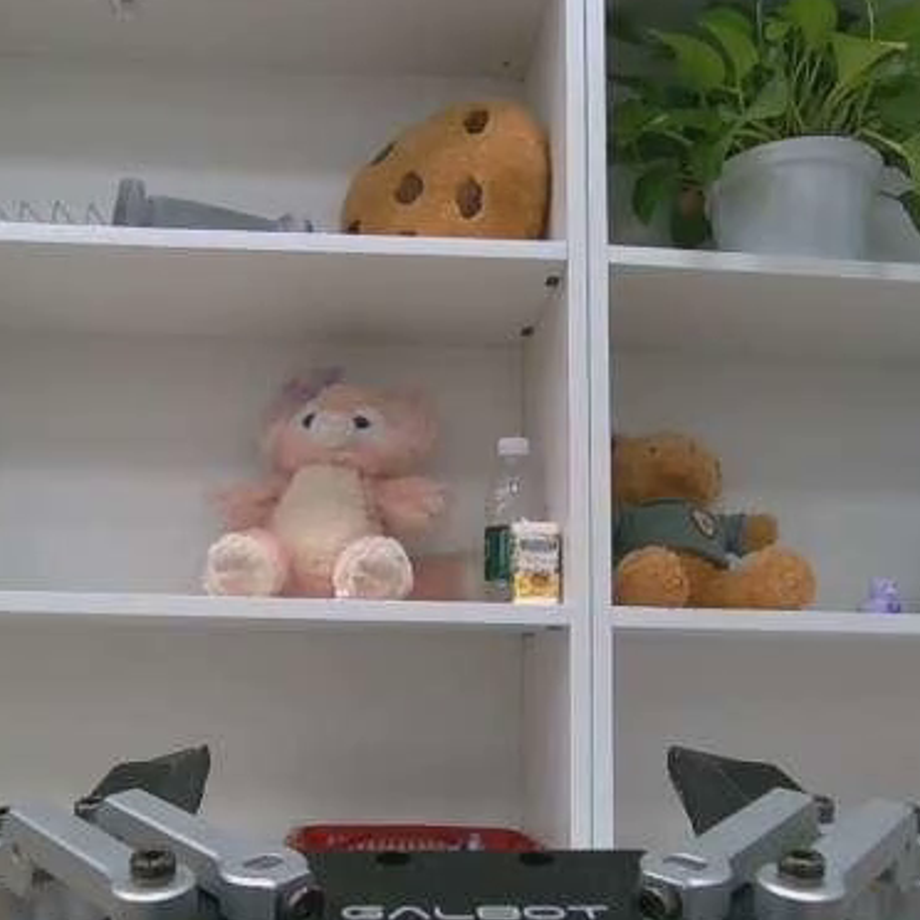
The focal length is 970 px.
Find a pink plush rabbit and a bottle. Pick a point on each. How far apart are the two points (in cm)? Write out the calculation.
Pink plush rabbit: pixel (315, 530), depth: about 95.8 cm
Bottle: pixel (513, 498), depth: about 97.5 cm
Offset in the image plane: about 20.0 cm
Depth offset = 97.5 - 95.8 = 1.7 cm
Total distance = sqrt(offset in the image plane^2 + depth offset^2) = sqrt(20.0^2 + 1.7^2) = 20.1 cm
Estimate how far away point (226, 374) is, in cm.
111.8
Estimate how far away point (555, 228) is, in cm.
95.3
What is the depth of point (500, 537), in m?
0.966
